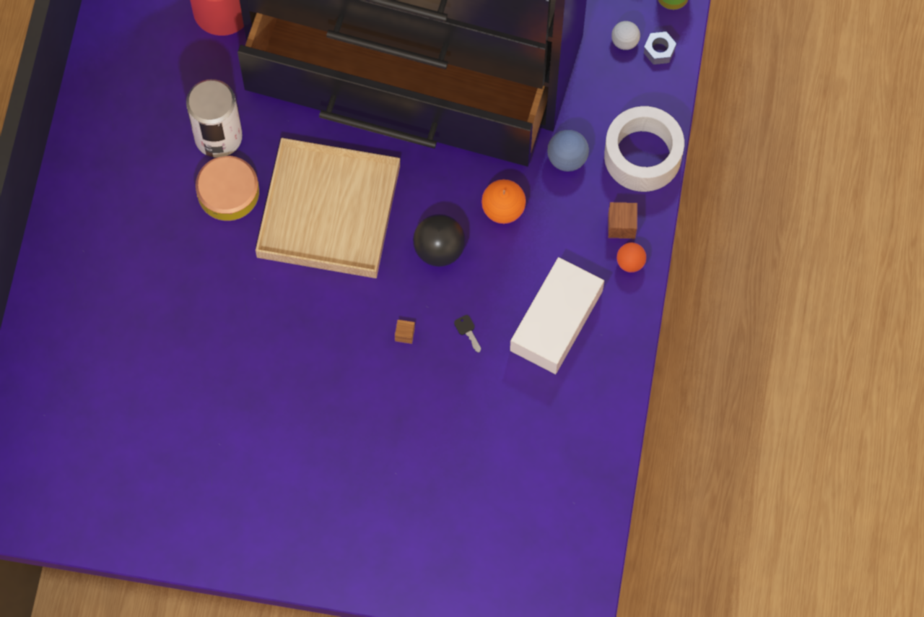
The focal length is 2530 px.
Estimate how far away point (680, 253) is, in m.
4.139
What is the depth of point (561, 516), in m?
3.340
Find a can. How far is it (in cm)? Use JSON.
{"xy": [214, 118], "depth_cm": 340.2}
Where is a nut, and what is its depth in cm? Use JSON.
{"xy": [663, 40], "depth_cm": 356.5}
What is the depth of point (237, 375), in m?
3.406
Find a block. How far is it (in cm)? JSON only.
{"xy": [404, 331], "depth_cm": 340.3}
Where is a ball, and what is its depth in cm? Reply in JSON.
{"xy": [625, 35], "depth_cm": 353.8}
